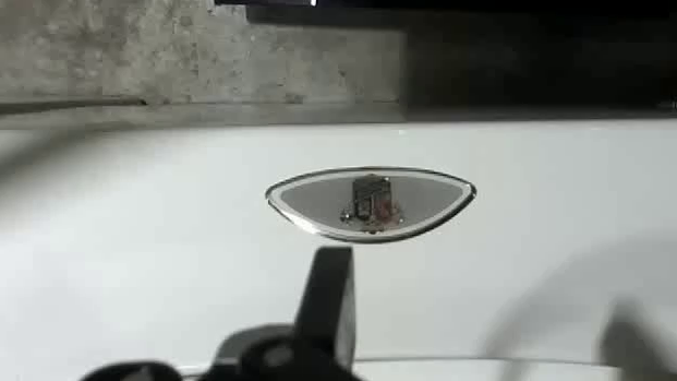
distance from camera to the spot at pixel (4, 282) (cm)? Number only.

34.4

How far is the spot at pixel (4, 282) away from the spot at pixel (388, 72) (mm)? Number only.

749

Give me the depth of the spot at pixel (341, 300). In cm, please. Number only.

13.5

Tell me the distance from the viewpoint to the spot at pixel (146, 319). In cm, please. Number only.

34.1

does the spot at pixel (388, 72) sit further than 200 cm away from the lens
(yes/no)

No.

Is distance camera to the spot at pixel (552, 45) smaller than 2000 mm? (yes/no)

Yes.

